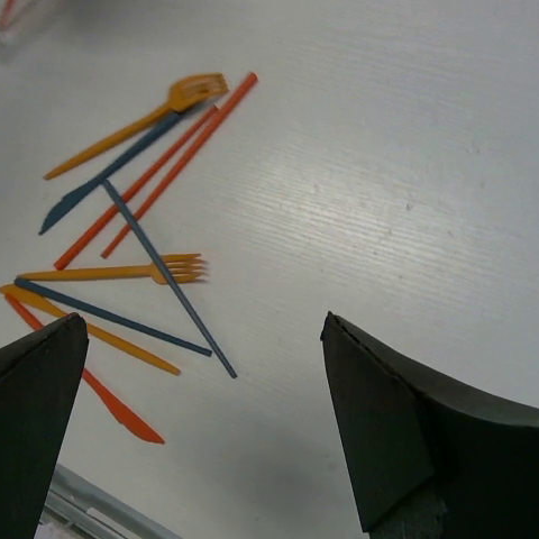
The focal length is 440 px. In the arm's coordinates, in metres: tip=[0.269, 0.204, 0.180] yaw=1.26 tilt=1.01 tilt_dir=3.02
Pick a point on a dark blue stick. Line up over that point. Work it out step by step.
Dark blue stick: at (24, 283)
Where the gripper would land: (286, 322)
Error right in the image ≈ -0.228 m
Error up in the image ≈ 0.031 m
Image right, in the arm's axes = (cos(yaw), sin(yaw)) = (cos(1.26), sin(1.26)) = (0.306, 0.952)
Image up, in the arm's axes = (-sin(yaw), cos(yaw)) = (-0.952, 0.306)
Move = error right × image right + error up × image up = -0.228 × (0.306, 0.952) + 0.031 × (-0.952, 0.306) = (-0.099, -0.208) m
New position = tip + move = (0.269, 0.204) + (-0.099, -0.208) = (0.170, -0.004) m
Distance to move = √((-0.099)² + (-0.208)²) = 0.230 m
Lined up before the move (within 0.02 m)? 0.230 ≥ 0.02, so no
